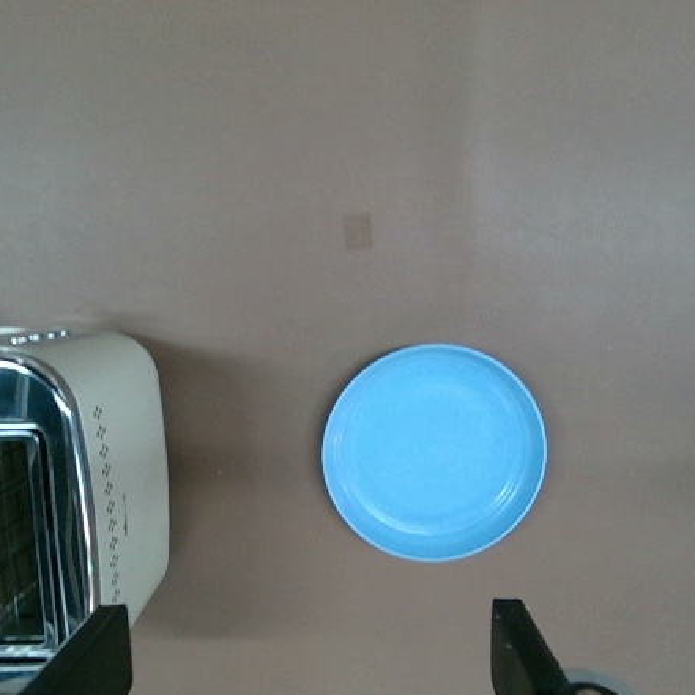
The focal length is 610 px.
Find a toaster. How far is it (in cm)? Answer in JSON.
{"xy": [44, 416], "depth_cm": 36.8}
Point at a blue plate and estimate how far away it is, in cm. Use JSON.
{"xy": [434, 437], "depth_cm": 55.3}
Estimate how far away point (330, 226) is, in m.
0.528
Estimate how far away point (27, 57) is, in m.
0.503
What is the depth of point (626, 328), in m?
0.545
